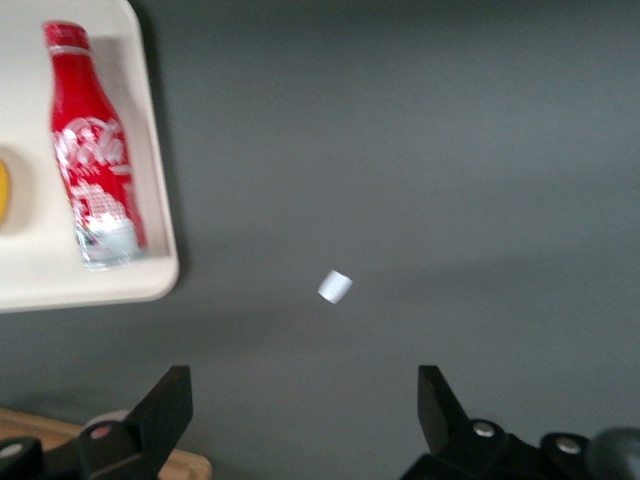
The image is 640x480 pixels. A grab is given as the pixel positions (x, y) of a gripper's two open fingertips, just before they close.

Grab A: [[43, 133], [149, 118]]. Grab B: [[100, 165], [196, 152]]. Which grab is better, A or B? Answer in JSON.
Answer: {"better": "A", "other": "finger_hits_object"}

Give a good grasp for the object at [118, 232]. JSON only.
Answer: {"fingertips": [[50, 162], [153, 145]]}

